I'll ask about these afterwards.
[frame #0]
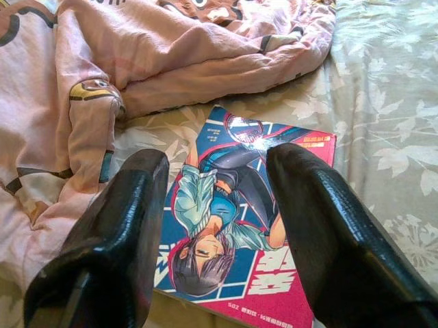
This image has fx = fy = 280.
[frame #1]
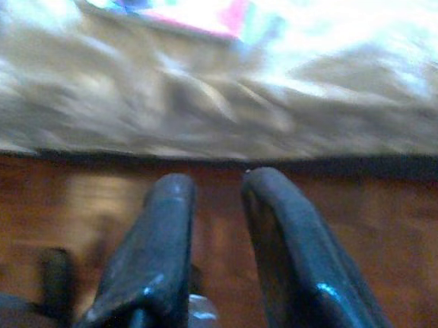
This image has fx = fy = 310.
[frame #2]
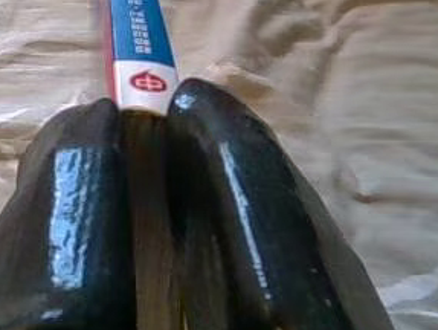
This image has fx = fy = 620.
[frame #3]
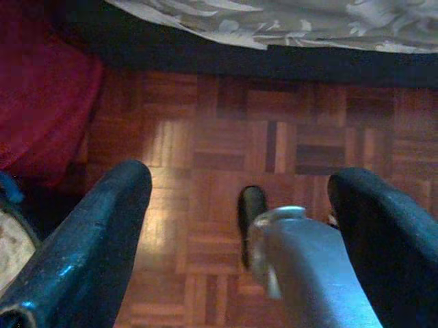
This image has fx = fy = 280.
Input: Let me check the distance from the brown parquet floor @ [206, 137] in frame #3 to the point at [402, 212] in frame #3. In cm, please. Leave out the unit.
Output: 61.9
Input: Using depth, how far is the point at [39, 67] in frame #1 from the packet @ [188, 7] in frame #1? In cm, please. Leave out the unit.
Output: 15.9
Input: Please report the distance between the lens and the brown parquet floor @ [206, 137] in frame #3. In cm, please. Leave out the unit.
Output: 67.6
